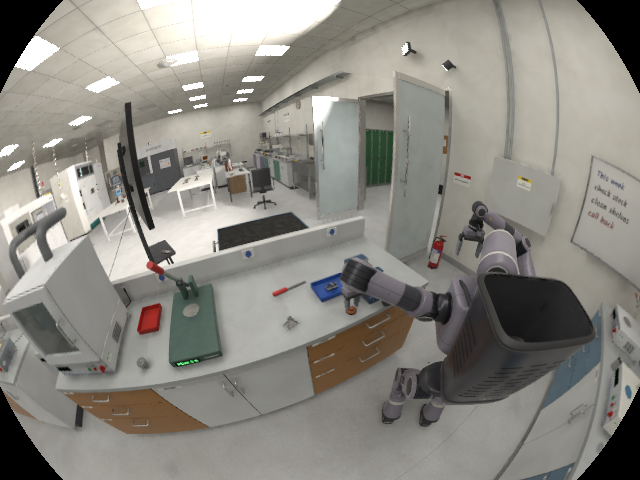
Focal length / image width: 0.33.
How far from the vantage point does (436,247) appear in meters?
2.45

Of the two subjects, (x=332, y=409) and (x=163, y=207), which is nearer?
(x=332, y=409)

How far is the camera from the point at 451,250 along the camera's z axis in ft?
8.54

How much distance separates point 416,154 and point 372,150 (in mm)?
4072

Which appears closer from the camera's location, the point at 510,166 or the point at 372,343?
the point at 372,343

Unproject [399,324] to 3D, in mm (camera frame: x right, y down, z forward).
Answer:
(515, 548, 1235)

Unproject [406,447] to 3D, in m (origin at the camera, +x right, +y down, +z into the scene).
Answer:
(0.579, 1.390, 0.843)

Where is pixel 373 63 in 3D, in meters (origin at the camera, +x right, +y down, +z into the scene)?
(0.934, -3.080, 2.716)

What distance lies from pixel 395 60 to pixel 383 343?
3.73 meters

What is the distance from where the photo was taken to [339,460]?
0.83 meters

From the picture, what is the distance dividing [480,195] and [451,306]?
220.5cm

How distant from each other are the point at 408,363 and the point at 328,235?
1.27 meters

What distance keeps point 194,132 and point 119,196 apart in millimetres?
5017

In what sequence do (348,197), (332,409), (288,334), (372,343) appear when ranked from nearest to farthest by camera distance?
(288,334) < (372,343) < (332,409) < (348,197)

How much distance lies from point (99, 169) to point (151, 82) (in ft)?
19.64

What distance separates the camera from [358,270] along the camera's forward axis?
55.1 cm

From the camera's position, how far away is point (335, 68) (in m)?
3.63

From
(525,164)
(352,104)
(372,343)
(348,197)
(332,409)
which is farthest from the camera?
(348,197)

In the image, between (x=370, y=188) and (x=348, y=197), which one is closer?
(x=348, y=197)

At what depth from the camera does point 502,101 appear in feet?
4.31

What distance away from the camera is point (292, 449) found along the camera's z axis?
0.91m

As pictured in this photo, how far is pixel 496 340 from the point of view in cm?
26.9

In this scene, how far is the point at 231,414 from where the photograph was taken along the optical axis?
2.978 ft
